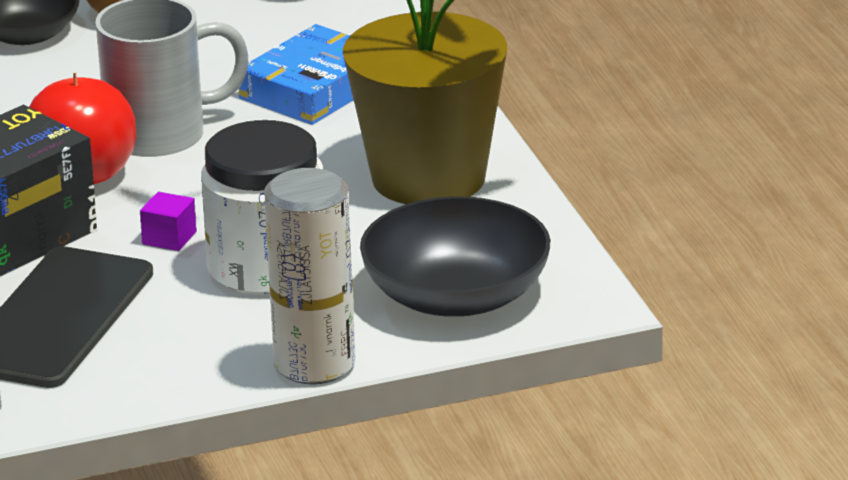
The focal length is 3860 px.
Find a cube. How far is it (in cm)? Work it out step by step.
Pixel: (168, 221)
Opposite edges: (140, 216), (196, 226)
Size in pixels = √((196 - 140)² + (226 - 216)²) = 57 px
True size ≈ 4.1 cm
Depth = focal length × true size / size in pixels = 3860 × 4.1 / 57 = 277.6 cm
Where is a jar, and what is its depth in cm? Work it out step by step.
Pixel: (242, 196)
Opposite edges: (213, 277), (278, 121)
Size in pixels = √((278 - 213)² + (277 - 121)²) = 169 px
True size ≈ 11.3 cm
Depth = focal length × true size / size in pixels = 3860 × 11.3 / 169 = 258.1 cm
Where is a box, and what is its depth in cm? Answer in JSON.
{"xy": [301, 76], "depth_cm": 278.6}
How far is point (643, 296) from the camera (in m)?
3.92
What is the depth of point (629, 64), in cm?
436.2
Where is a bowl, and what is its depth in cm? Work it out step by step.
Pixel: (455, 254)
Opposite edges: (361, 256), (548, 256)
Size in pixels = 548 - 361 = 187 px
True size ≈ 12.5 cm
Depth = focal length × true size / size in pixels = 3860 × 12.5 / 187 = 258.0 cm
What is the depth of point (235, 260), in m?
2.56
